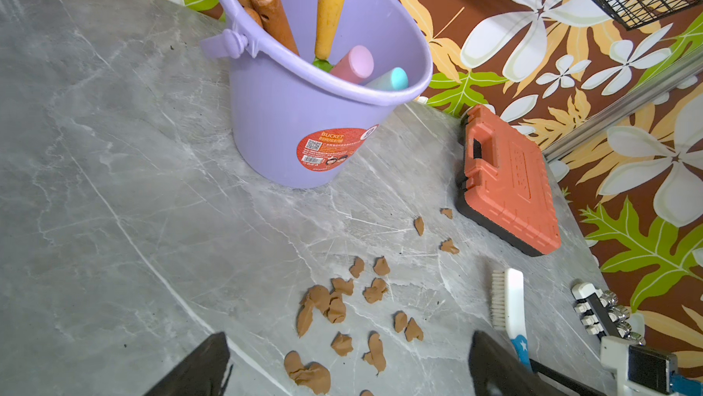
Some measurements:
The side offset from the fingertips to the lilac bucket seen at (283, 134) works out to 61 mm to the left.
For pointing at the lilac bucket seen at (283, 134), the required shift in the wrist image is up.
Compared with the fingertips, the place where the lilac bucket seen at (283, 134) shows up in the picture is higher.
